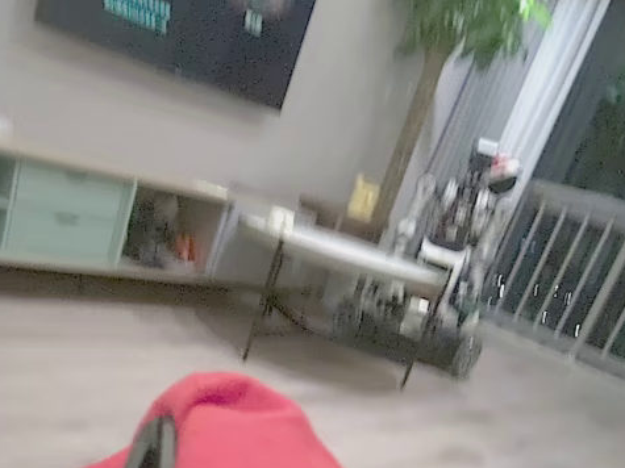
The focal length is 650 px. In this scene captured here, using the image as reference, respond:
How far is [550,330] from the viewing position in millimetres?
4083

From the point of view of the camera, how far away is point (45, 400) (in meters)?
1.454

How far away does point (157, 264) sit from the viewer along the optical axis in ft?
8.506

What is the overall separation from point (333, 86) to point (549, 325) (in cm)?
189.5

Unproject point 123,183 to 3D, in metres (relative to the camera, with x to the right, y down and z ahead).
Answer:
(-0.663, -0.187, 2.303)

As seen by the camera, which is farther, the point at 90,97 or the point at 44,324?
the point at 90,97

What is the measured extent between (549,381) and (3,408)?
3.070 m

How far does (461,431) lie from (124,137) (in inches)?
66.89

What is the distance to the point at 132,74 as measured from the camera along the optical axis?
102.35 inches

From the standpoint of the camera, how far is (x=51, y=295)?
2300 mm

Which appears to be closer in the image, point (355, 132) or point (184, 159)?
point (184, 159)

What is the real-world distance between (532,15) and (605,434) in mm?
2036

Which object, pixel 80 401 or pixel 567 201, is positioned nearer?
pixel 80 401

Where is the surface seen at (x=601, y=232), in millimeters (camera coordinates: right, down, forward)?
(1572, 21, 4052)

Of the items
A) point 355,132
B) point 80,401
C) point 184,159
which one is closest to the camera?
point 80,401

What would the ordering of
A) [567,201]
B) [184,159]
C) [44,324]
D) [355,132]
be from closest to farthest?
[44,324], [184,159], [355,132], [567,201]

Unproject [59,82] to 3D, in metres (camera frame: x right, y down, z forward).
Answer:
(-0.907, -0.555, 2.378)

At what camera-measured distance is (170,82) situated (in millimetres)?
2745

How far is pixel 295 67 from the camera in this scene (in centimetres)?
323.9

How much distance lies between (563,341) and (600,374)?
279 mm

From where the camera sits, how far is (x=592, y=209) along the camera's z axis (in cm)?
409.4

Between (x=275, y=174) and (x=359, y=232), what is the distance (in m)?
0.503

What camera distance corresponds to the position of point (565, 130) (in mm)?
4331
